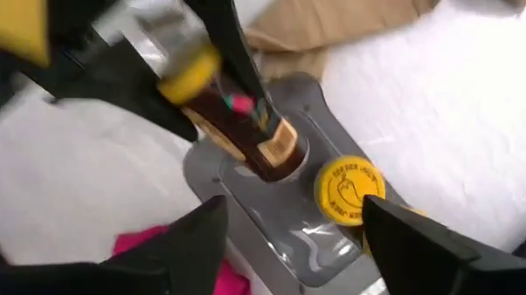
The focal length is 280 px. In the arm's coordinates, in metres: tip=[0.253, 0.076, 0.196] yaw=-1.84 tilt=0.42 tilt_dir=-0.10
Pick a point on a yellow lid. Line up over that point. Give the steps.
Yellow lid: at (350, 179)
Going straight down, the gripper lands at: (293, 186)
Gap right in the image ≈ 0.038 m
Gap up in the image ≈ 0.009 m
Image right, in the arm's axes = (cos(yaw), sin(yaw)) = (cos(-1.84), sin(-1.84)) = (-0.266, -0.964)
Image up, in the arm's axes = (-sin(yaw), cos(yaw)) = (0.964, -0.266)
Move = gap right × image right + gap up × image up = 0.038 × (-0.266, -0.964) + 0.009 × (0.964, -0.266) = (-0.001, -0.039) m
Target = tip + move = (0.253, 0.076) + (-0.001, -0.039) = (0.252, 0.037) m
Distance to move = √((-0.001)² + (-0.039)²) = 0.039 m
Lined up before moving (within 0.02 m)? 0.039 ≥ 0.02, so no
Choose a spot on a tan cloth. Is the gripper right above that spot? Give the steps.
Tan cloth: at (302, 25)
Going straight down, the gripper lands at: (293, 186)
Gap right in the image ≈ 0.010 m
Gap up in the image ≈ 0.171 m
Image right, in the arm's axes = (cos(yaw), sin(yaw)) = (cos(-1.84), sin(-1.84)) = (-0.266, -0.964)
Image up, in the arm's axes = (-sin(yaw), cos(yaw)) = (0.964, -0.266)
Move = gap right × image right + gap up × image up = 0.010 × (-0.266, -0.964) + 0.171 × (0.964, -0.266) = (0.162, -0.055) m
Target = tip + move = (0.253, 0.076) + (0.162, -0.055) = (0.415, 0.021) m
Distance to move = √(0.162² + (-0.055)²) = 0.171 m
Lined up (within 0.02 m)? 0.171 ≥ 0.02, so no
